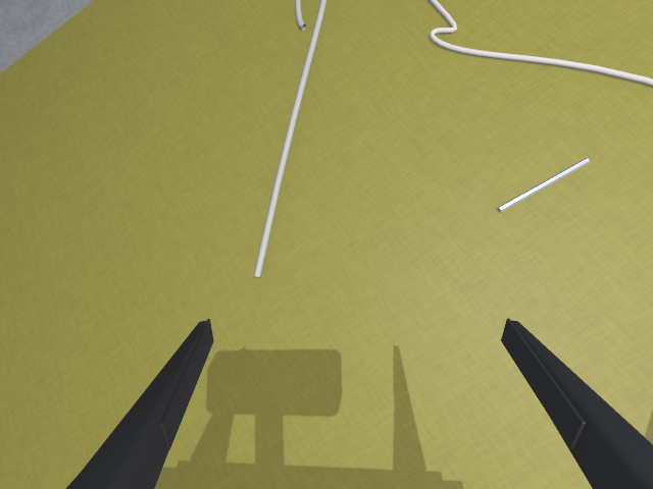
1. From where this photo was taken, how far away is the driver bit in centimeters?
24.3
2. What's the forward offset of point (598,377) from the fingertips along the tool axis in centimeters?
7.0
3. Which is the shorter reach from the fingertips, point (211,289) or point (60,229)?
point (211,289)
